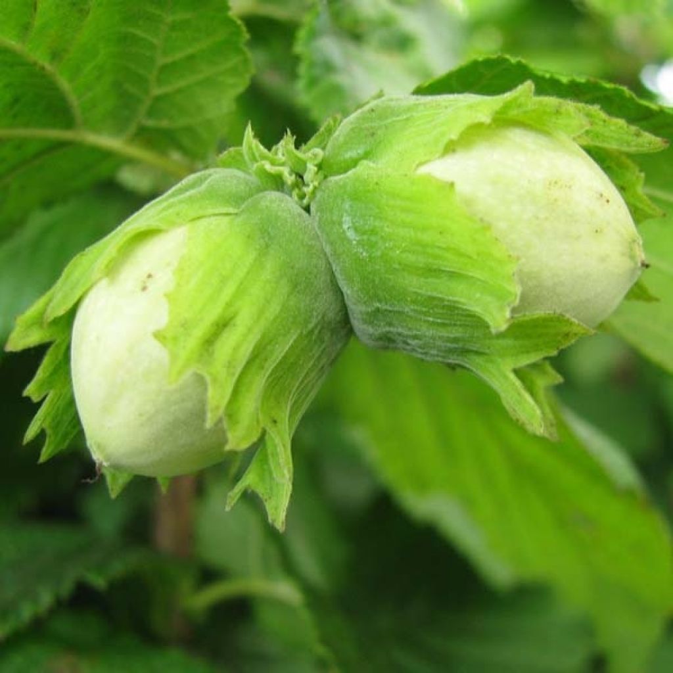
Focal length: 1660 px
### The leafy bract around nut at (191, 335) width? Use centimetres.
2.5

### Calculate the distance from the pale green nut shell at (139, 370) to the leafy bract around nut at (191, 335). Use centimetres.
0.5

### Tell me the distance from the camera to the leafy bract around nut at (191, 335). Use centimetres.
13.2

